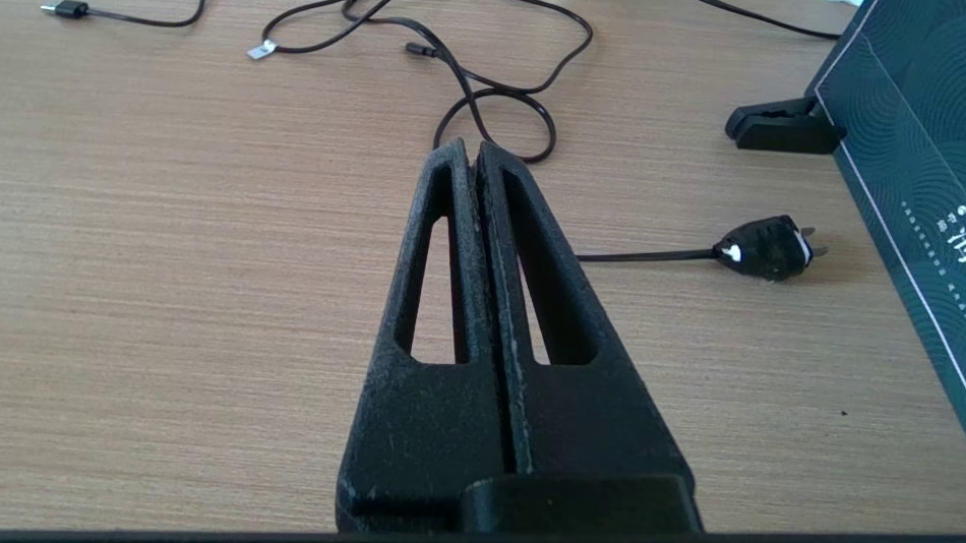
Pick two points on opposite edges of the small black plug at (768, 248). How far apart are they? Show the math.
True size ≈ 3.1 cm
Edges: (755, 221), (784, 279)
Size in pixels = sqrt((784 - 755)^2 + (279 - 221)^2) = 65 px
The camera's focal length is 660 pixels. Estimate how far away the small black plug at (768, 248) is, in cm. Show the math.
Distance from the camera = focal length * true size / size in pixels = 660 * 3.1 / 65 = 31.5 cm
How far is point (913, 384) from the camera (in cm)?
29.2
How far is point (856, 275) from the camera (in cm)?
33.2
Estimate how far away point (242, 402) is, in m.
0.272
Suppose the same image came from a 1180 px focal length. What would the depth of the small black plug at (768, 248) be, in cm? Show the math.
Distance from the camera = focal length * true size / size in pixels = 1180 * 3.1 / 65 = 56.3 cm
